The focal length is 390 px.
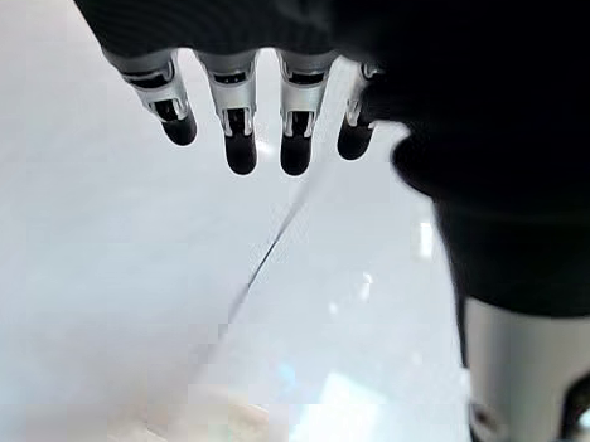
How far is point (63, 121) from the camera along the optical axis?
1.933 feet

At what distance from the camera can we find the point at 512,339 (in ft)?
0.252

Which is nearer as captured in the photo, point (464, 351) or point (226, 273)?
point (464, 351)

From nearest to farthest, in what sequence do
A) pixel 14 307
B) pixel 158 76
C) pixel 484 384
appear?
pixel 484 384, pixel 158 76, pixel 14 307

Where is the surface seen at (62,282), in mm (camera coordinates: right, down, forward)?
(-324, 86, 532)

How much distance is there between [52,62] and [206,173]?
0.921ft

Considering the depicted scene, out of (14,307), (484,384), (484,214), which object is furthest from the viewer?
(14,307)

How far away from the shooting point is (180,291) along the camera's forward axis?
1.907 ft

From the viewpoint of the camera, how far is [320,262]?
65.7 cm

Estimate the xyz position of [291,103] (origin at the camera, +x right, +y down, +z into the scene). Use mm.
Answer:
(-2, -51, 175)

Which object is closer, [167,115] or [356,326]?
[167,115]

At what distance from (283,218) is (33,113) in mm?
407

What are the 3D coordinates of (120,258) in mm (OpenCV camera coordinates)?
(-257, 56, 567)

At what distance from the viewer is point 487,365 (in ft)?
0.304

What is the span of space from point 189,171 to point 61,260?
0.751ft

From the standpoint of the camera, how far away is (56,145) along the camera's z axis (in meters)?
0.579

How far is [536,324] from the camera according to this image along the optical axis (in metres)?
0.071

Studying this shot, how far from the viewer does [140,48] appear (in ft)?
0.266

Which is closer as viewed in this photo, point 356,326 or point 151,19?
point 151,19

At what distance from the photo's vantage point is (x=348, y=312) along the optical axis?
0.642 meters

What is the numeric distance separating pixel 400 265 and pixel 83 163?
1.734 ft

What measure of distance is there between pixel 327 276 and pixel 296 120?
1.614 ft

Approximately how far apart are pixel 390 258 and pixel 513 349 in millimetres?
611
